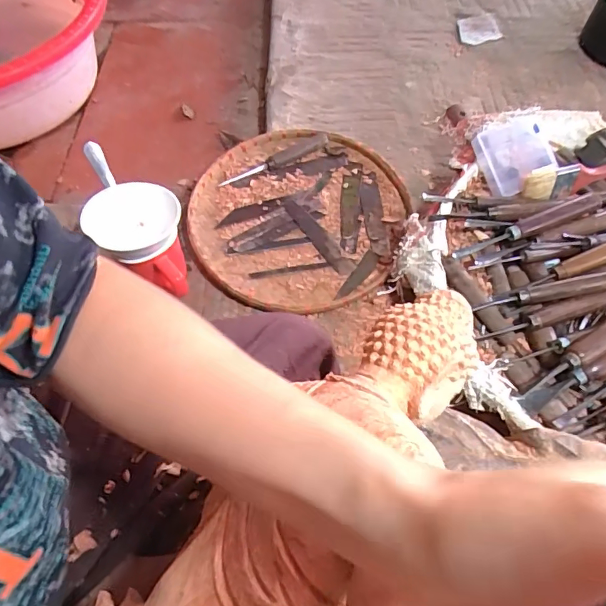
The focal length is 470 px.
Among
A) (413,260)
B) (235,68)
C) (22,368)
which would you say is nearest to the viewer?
(22,368)

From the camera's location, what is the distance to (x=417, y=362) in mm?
273

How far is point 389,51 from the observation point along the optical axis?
0.836 m

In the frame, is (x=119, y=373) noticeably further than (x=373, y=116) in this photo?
No

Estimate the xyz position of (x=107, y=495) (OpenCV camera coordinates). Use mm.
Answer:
(-146, 144, 358)

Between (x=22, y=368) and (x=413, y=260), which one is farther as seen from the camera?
(x=413, y=260)

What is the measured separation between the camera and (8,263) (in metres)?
0.217

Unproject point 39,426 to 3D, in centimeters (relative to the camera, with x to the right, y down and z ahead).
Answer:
(-18.4, 8.6, 33.3)

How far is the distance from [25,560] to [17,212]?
0.197 meters

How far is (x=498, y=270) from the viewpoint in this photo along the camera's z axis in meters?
0.515

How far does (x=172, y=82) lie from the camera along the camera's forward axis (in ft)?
2.880

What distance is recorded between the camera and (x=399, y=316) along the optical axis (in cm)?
28.7

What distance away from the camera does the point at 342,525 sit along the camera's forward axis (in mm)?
157

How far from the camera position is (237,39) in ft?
3.228

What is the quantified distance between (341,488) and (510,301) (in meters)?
0.381

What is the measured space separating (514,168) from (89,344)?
54.2 cm

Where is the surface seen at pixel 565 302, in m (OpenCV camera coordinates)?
(0.265, -0.001, 0.467)

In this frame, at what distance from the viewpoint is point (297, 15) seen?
0.948m

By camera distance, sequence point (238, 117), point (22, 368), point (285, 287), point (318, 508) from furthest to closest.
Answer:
point (238, 117)
point (285, 287)
point (22, 368)
point (318, 508)

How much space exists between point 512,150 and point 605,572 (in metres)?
0.563

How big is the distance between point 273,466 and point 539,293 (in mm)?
395

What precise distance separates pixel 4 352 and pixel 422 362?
0.222m

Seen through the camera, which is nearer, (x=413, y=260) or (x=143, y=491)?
(x=143, y=491)
